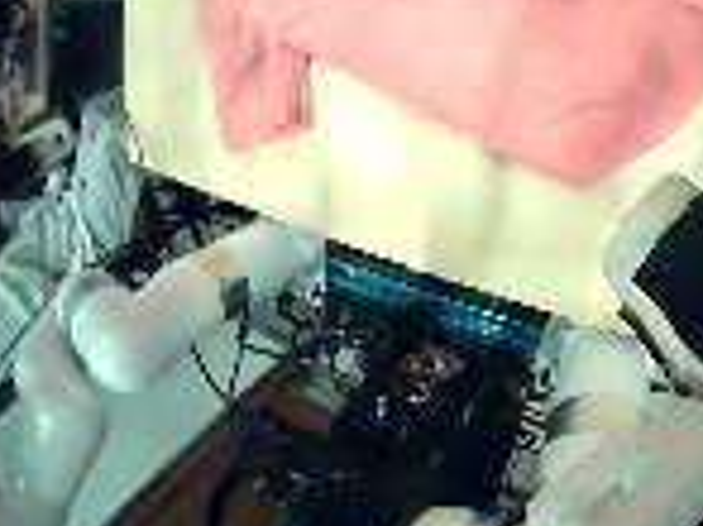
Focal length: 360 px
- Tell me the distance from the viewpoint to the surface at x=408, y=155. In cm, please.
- about 33.4 cm
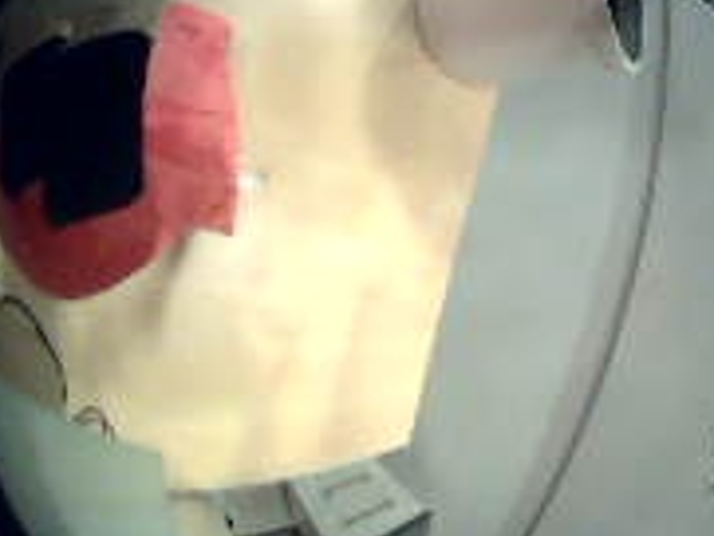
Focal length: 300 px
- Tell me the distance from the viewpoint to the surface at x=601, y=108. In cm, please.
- about 52.3 cm
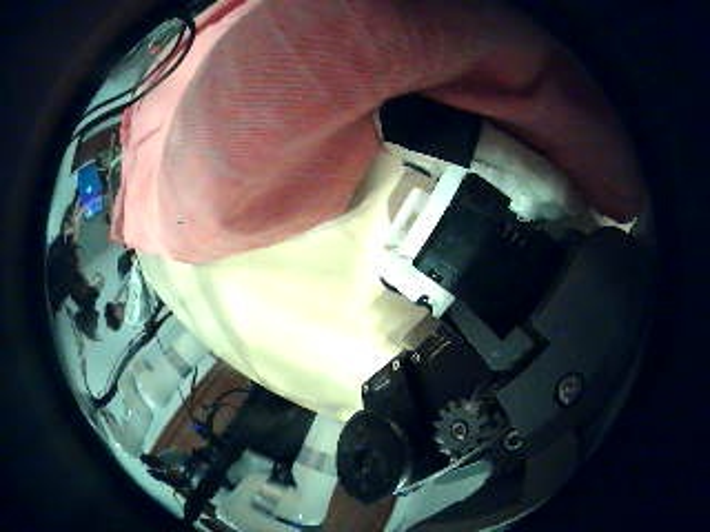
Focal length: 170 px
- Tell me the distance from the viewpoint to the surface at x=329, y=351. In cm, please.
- about 11.8 cm
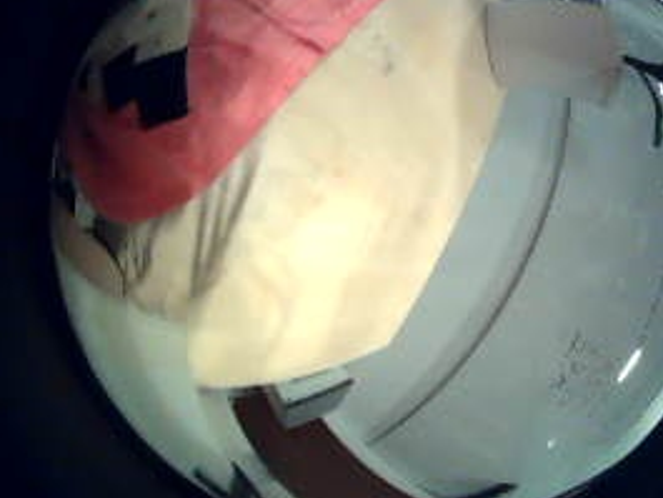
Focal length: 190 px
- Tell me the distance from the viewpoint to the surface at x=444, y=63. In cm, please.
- about 10.2 cm
